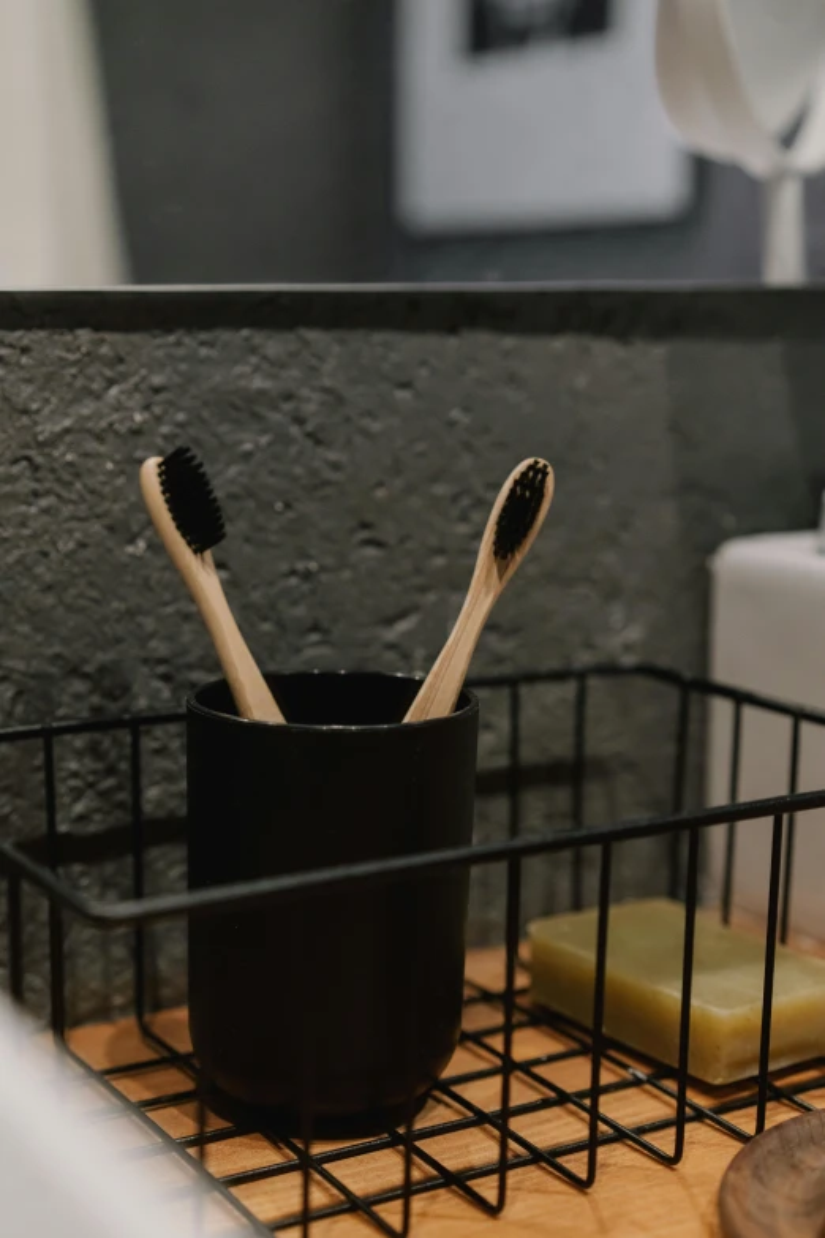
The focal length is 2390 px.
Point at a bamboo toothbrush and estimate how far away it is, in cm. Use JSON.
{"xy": [195, 562], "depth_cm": 60.9}
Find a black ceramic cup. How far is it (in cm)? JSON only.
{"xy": [342, 944], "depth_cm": 58.7}
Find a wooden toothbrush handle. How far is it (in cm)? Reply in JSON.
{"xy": [233, 647], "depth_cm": 61.1}
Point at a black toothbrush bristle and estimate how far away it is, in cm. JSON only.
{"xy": [192, 500], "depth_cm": 61.0}
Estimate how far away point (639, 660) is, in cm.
77.6
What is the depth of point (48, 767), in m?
0.649
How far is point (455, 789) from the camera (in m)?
0.602
